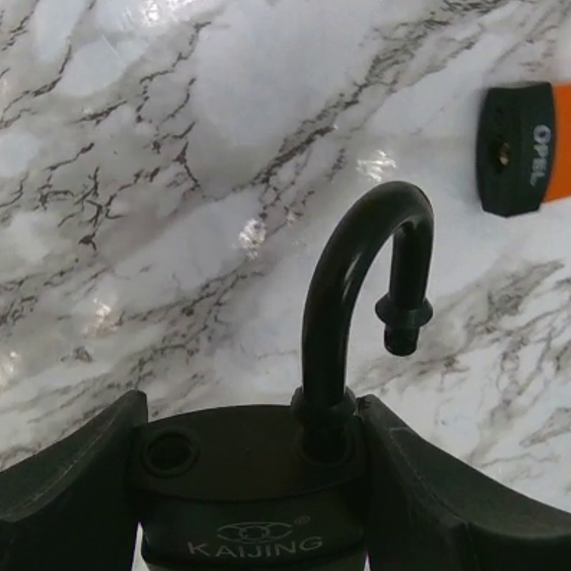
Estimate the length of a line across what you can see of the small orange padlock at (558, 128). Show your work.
Real size ≈ 4.0 cm
Opposite edges: (557, 85), (561, 197)
Size in pixels = √((561 - 557)² + (197 - 85)²) = 112 px
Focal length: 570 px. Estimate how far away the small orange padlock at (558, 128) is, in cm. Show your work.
Depth = focal length × real size / size in pixels = 570 × 4.0 / 112 = 20.4 cm
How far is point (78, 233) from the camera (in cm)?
18.8
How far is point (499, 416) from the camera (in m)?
0.283
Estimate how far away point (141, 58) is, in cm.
17.1
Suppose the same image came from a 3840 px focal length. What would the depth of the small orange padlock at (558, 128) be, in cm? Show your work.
Depth = focal length × real size / size in pixels = 3840 × 4.0 / 112 = 137.1 cm
